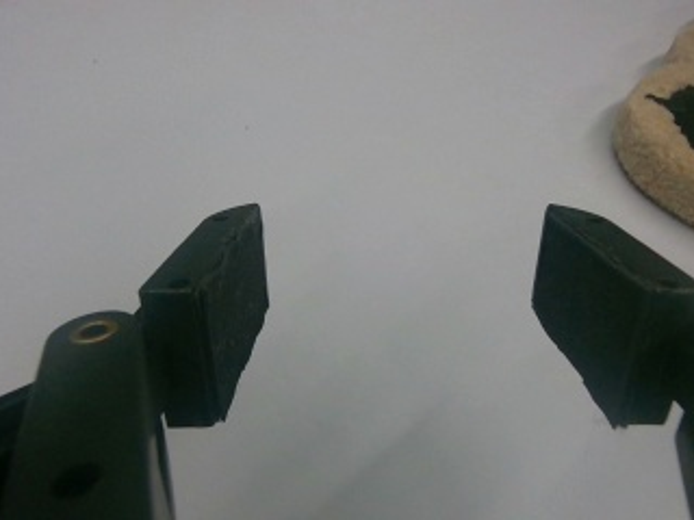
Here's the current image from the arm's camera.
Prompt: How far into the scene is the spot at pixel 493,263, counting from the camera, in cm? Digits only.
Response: 20.5

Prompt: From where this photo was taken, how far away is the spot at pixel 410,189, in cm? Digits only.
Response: 23.3

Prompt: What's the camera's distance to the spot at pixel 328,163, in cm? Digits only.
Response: 24.2

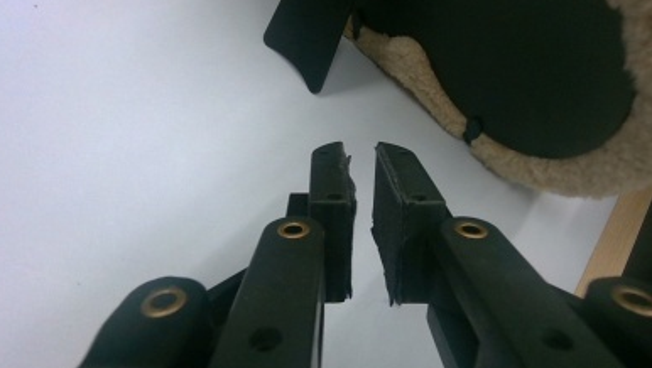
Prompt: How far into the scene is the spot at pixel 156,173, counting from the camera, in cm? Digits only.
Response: 16.0

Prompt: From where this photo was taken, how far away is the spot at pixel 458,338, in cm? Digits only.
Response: 7.2

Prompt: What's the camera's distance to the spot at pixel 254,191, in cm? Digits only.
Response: 16.1

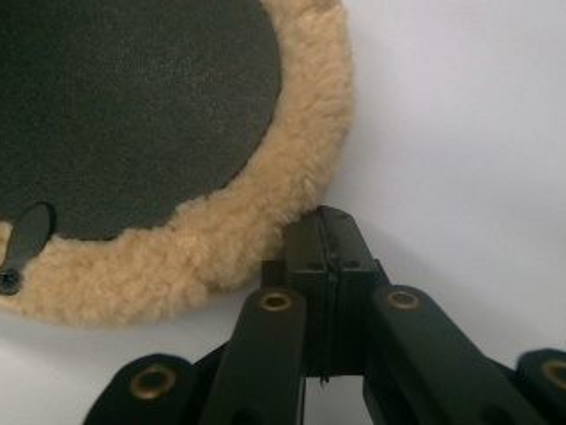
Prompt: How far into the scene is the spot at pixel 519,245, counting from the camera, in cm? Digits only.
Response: 12.4

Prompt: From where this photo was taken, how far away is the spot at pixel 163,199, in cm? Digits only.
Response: 10.2

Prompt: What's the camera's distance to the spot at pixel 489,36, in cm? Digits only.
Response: 14.3

